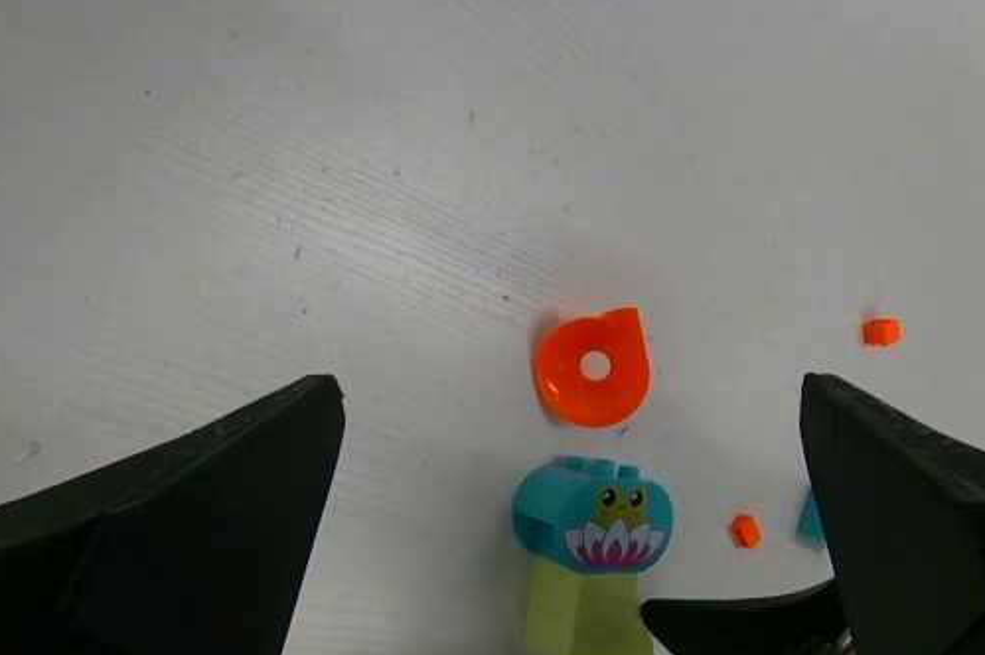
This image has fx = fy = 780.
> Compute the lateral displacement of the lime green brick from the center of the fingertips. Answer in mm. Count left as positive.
-1
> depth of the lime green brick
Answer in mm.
303
